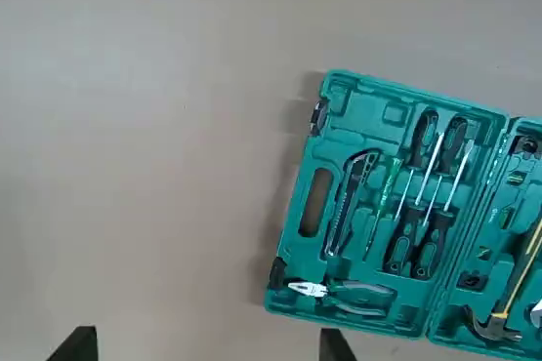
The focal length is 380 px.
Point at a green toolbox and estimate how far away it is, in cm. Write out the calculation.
Position in the image: (410, 239)
Edge pixels: (402, 336), (450, 97)
Apparent span = √((450 − 402)² + (336 − 97)²) = 244 px
Actual span ≈ 35.7 cm
Distance from the camera = focal length × actual span / apparent span = 380 × 35.7 / 244 = 55.6 cm
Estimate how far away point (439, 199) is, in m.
0.533
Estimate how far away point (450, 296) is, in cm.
56.3
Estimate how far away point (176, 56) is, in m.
0.509
